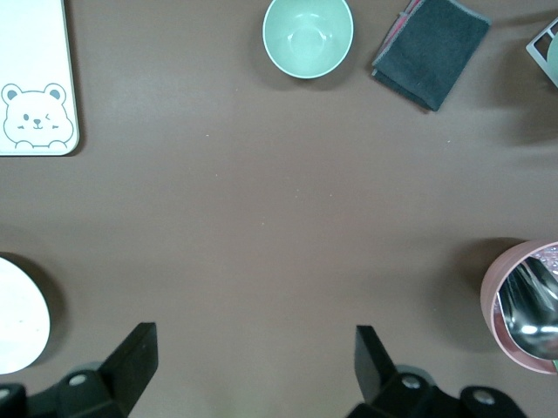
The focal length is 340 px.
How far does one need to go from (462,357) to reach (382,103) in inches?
17.54

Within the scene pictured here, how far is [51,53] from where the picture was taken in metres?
0.512

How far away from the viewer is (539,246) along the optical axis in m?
0.440

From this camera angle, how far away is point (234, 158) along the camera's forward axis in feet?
1.739

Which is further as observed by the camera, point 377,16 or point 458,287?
point 458,287

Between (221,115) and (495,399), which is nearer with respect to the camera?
(495,399)

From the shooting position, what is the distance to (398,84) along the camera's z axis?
48.0 cm

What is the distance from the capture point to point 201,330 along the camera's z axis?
58.7 cm

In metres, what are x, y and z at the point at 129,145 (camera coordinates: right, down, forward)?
(-0.242, -0.103, 0.536)

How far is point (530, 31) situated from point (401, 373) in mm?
572

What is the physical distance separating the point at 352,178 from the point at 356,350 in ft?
1.322

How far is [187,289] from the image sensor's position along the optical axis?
57.5cm

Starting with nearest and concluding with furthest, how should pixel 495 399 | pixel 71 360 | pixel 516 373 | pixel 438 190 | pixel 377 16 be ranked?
pixel 495 399, pixel 377 16, pixel 438 190, pixel 516 373, pixel 71 360

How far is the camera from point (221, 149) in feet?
1.735

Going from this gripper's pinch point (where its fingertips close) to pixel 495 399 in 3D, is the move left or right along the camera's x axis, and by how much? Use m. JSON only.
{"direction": "right", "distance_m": 0.071}

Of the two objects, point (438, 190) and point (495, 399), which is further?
point (438, 190)

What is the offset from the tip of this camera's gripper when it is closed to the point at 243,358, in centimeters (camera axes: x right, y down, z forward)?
(-5.5, 20.1, 42.9)

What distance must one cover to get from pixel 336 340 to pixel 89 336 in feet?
1.446

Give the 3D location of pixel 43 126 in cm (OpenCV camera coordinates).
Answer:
(-38.0, -13.4, 53.4)

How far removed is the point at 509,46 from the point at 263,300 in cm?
53.6

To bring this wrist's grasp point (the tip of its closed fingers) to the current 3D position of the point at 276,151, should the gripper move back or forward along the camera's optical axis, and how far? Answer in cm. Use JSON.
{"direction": "forward", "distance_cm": 36.1}

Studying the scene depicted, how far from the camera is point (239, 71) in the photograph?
0.506m

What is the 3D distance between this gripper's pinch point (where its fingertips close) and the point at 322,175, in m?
0.388

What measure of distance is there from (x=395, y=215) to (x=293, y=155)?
18.7 cm

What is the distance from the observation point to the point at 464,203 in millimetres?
523

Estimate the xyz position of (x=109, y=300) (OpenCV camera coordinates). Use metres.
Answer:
(-0.301, 0.159, 0.587)

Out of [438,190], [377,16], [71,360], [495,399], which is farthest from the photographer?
[71,360]
